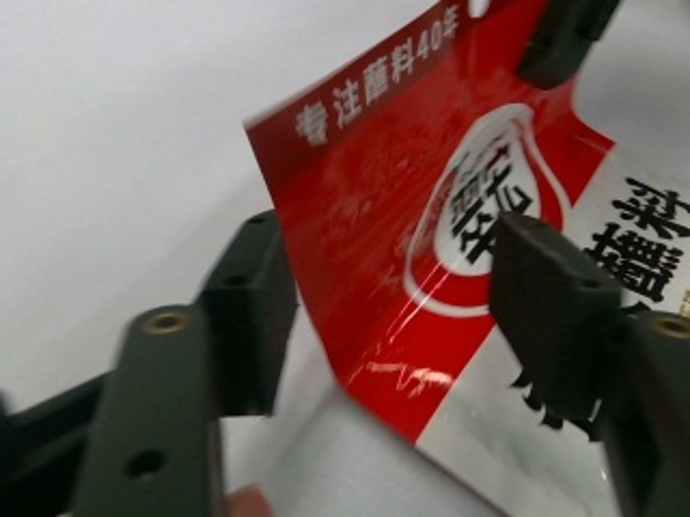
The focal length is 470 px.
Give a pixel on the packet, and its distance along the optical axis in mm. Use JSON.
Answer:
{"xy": [466, 227], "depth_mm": 159}

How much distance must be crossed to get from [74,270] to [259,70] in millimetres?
120

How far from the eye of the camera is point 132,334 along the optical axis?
0.244 ft

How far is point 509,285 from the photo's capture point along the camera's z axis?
9.9 cm

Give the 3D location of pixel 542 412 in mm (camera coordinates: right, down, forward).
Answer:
(53, 41, 123)

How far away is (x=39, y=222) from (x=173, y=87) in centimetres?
8.1

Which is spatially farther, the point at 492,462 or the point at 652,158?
the point at 652,158

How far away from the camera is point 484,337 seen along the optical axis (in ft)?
0.450

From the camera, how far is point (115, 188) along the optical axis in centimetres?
16.9

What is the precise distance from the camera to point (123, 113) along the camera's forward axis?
19.1 cm

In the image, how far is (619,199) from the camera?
0.169m

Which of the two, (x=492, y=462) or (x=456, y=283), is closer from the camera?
(x=492, y=462)

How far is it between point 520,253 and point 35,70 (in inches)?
8.49

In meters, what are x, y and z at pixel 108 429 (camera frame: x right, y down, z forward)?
(-0.028, 0.021, 0.057)

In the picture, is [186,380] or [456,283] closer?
[186,380]

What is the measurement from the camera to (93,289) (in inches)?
5.73

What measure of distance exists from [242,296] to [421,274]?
0.265 ft

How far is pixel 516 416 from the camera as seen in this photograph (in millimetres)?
123
